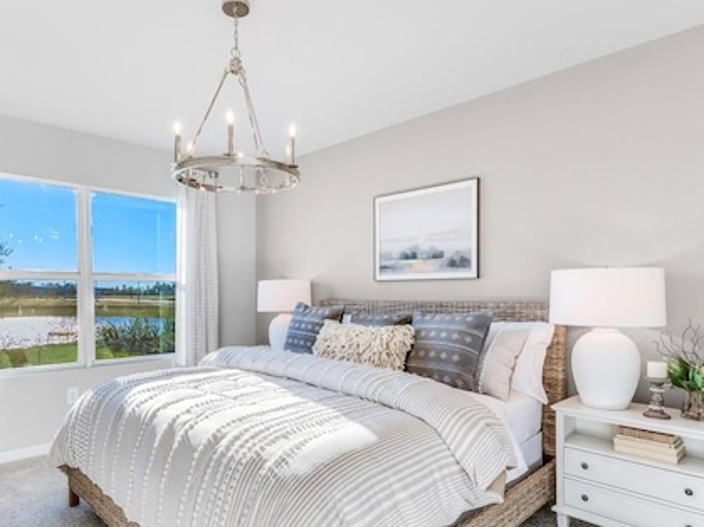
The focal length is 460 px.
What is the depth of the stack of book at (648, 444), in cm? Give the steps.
Edges: (613, 436), (684, 452)
Physical size ≈ 33.0 cm
Apparent size = √((684 − 613)² + (452 − 436)²) = 73 px
Depth = focal length × physical size ÷ apparent size = 460 × 33.0 ÷ 73 = 207.9 cm
